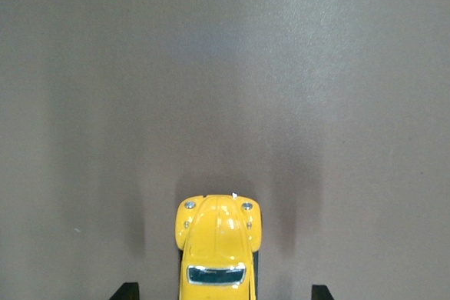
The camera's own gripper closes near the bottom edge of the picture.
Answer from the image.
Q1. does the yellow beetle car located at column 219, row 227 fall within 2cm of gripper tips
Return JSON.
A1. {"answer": false}

